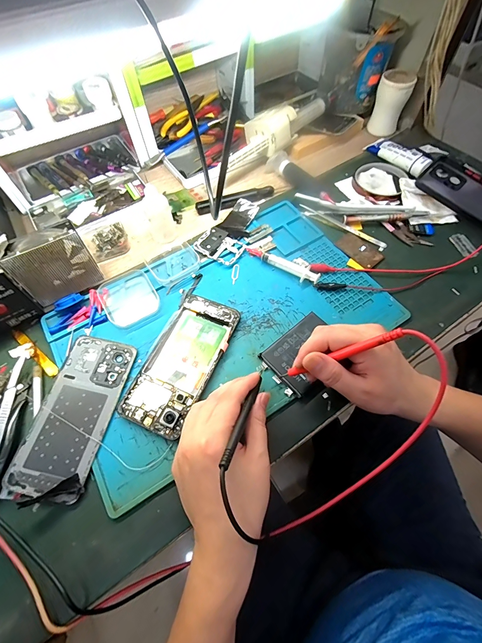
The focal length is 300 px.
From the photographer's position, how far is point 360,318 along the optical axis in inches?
14.08

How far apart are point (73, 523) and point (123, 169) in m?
0.483

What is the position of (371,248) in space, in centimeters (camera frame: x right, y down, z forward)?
(17.8, -10.0, 40.9)

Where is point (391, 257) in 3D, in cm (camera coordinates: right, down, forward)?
(20.4, -8.7, 40.7)

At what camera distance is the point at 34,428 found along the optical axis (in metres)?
0.299

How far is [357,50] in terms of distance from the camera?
0.467 metres

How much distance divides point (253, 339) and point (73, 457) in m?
0.216

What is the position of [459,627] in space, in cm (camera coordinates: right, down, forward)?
(20.7, 29.0, 28.4)

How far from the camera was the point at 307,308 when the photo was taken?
0.367 m

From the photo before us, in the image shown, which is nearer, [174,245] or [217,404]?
[217,404]

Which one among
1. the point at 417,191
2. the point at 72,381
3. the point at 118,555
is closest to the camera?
the point at 118,555

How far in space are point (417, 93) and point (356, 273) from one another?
358mm

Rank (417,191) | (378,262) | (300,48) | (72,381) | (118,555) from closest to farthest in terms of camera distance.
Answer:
(118,555)
(72,381)
(378,262)
(417,191)
(300,48)

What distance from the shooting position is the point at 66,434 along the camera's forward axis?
0.974ft

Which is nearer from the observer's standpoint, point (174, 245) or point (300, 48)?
point (174, 245)

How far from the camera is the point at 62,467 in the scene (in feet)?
0.933

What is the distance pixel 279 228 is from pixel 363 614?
1.540 feet

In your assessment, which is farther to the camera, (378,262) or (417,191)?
(417,191)

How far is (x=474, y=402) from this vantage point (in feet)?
0.956

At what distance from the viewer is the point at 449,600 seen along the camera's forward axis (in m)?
0.314

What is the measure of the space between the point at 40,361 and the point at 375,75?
0.659m

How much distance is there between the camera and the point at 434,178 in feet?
1.469

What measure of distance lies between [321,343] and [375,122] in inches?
19.47
